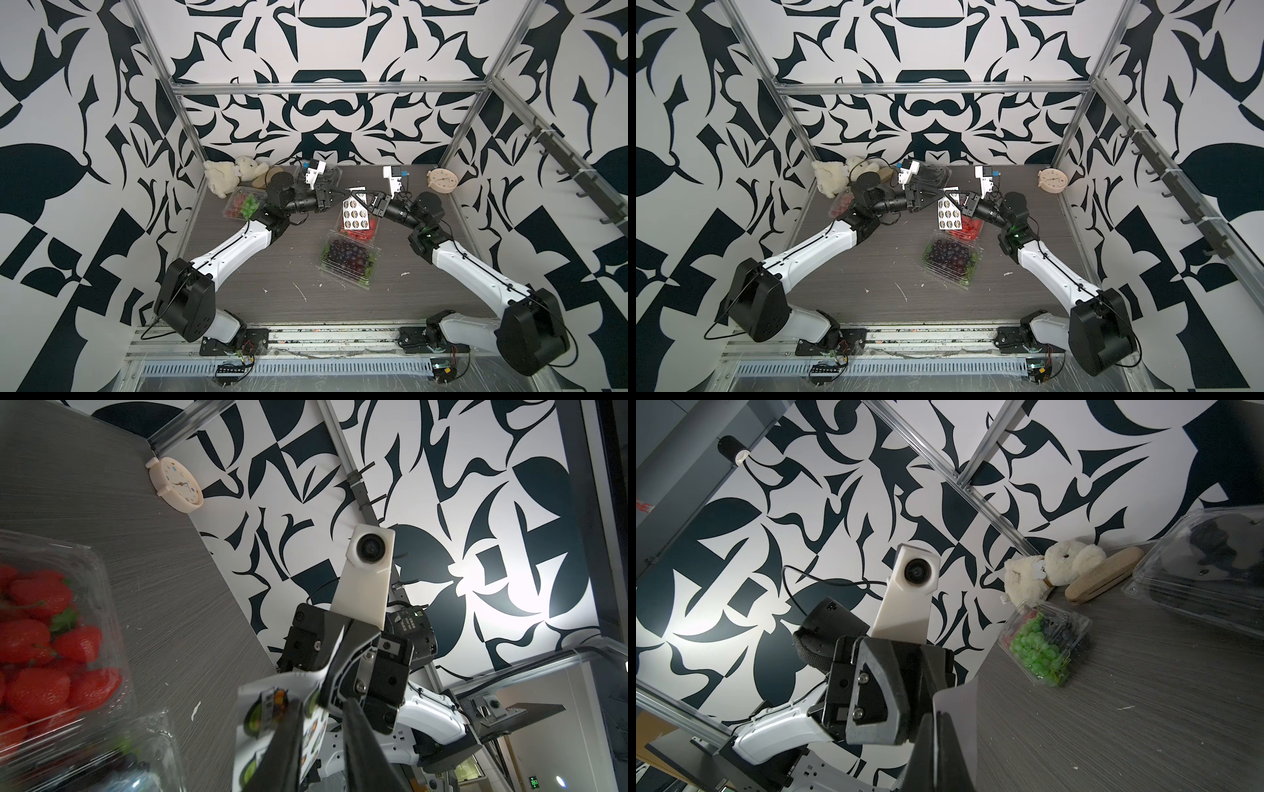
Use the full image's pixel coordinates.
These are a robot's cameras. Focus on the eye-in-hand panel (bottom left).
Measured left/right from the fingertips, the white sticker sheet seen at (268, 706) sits 2.0 centimeters left.
